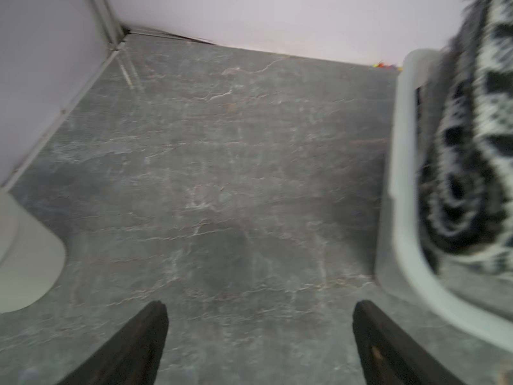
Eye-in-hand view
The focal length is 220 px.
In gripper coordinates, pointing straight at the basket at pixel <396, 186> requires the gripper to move up.
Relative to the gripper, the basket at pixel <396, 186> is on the right.
